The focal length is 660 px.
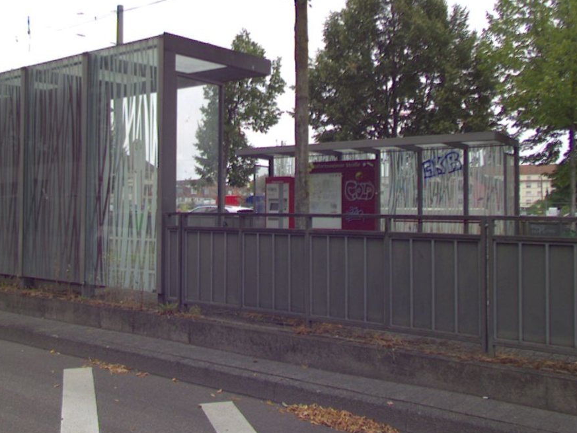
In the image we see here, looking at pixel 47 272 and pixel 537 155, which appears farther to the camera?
pixel 537 155

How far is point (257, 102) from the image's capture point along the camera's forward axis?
20141 mm

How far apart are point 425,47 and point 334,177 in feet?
37.3

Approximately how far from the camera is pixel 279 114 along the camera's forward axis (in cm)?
2081

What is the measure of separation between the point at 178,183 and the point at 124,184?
2.23 feet

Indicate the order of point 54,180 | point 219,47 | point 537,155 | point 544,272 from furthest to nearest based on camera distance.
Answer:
point 537,155
point 54,180
point 219,47
point 544,272

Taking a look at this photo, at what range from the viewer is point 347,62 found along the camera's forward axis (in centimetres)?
2918

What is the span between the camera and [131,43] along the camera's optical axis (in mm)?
6695

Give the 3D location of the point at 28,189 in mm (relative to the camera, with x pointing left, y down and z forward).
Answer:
(3203, -318, 7749)

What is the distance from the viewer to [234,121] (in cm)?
2158

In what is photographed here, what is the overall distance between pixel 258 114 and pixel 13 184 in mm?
12939

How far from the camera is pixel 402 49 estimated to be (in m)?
28.4

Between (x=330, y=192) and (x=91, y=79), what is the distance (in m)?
11.4

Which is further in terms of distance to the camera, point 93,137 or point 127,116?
point 93,137

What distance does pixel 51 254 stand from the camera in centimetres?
764

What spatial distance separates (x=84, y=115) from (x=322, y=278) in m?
3.38

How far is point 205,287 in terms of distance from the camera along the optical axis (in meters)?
6.08

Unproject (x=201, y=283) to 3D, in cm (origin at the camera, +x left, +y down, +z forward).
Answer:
(82, 61, 616)

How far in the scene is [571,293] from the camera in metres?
4.49

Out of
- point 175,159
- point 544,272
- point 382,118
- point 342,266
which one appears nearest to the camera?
point 544,272

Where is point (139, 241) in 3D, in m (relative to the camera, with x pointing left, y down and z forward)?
(1.55, 0.25, 6.71)

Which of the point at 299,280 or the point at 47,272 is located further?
the point at 47,272

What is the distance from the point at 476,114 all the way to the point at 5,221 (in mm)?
22925
